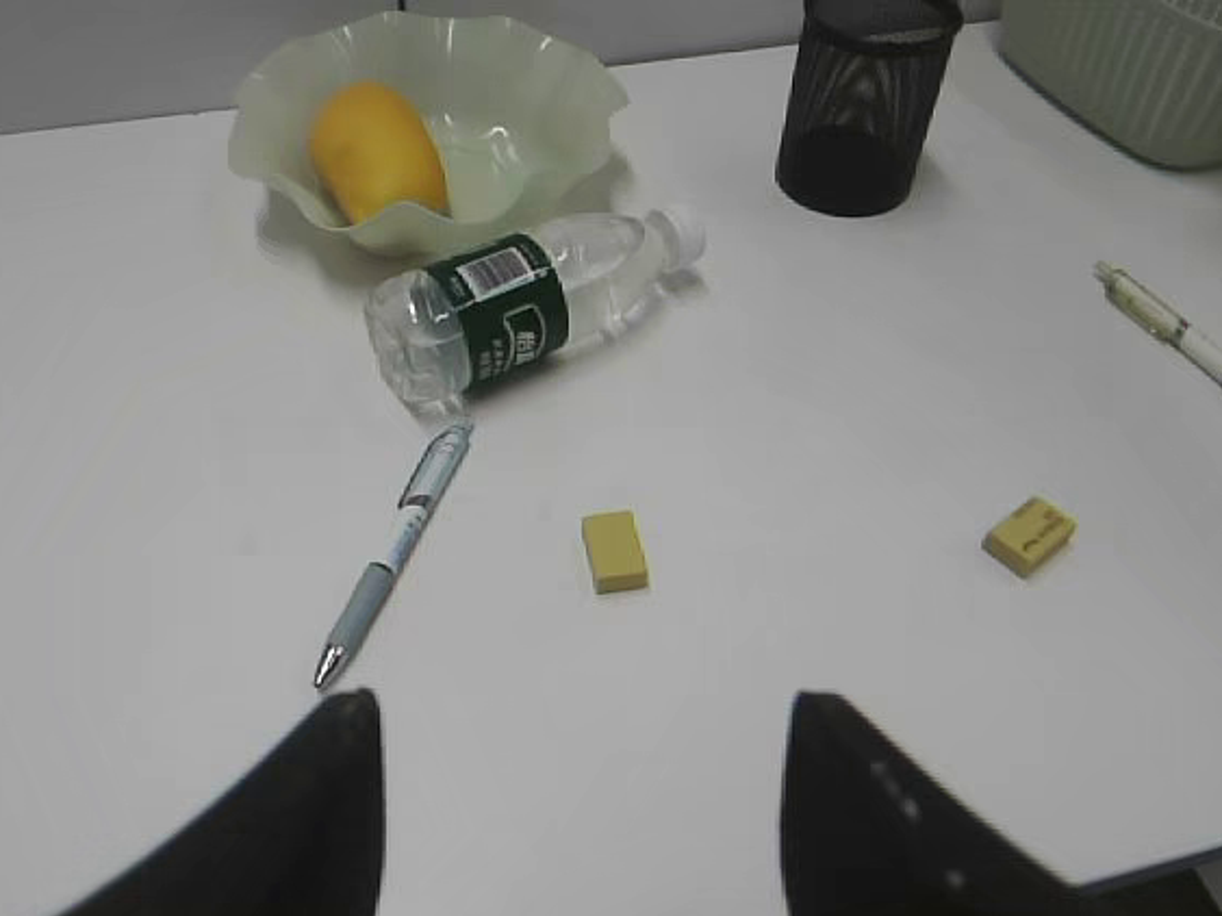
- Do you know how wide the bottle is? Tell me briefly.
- Around 54 mm, I'd say.
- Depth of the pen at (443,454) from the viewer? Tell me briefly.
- About 471 mm from the camera.
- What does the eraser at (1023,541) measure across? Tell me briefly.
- My estimate is 22 mm.
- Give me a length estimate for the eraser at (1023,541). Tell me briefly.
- It's 33 mm long.
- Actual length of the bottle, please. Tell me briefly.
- I'd guess 174 mm.
